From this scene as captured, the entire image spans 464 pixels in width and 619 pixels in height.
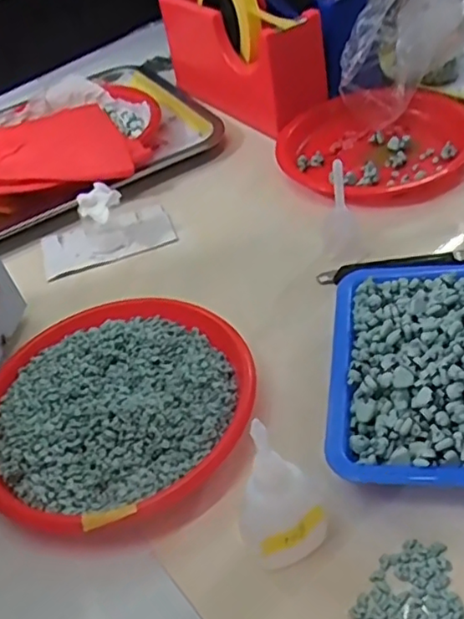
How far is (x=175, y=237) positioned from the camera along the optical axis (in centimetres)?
54.9

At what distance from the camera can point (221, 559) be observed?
0.32 meters

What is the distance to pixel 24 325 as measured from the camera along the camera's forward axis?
1.645 feet

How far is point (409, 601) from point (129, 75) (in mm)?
688

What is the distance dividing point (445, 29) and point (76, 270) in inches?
16.30

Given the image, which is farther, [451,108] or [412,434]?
[451,108]

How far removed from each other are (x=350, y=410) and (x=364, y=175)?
0.886 ft

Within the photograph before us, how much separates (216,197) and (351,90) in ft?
0.57

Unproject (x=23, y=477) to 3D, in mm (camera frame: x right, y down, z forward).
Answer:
(-124, 101, 367)

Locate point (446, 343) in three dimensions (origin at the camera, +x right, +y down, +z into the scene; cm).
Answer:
(12.6, 2.0, 35.2)

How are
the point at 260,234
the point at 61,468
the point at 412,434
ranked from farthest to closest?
1. the point at 260,234
2. the point at 61,468
3. the point at 412,434

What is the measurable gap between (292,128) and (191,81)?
7.26 inches

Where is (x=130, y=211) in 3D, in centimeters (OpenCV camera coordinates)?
(-9.5, -9.2, 59.7)

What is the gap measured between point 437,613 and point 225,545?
113mm

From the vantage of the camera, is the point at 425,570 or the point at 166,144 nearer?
the point at 425,570

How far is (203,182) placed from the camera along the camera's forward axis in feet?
1.96

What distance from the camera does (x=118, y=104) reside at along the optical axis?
0.73 meters

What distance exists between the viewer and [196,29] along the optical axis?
67.2 cm

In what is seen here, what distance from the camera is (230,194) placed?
0.57 metres

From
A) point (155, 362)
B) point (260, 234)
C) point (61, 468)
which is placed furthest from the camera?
point (260, 234)

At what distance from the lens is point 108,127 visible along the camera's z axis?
64.9 cm

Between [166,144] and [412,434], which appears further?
[166,144]

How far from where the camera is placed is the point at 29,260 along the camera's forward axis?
1.837 ft
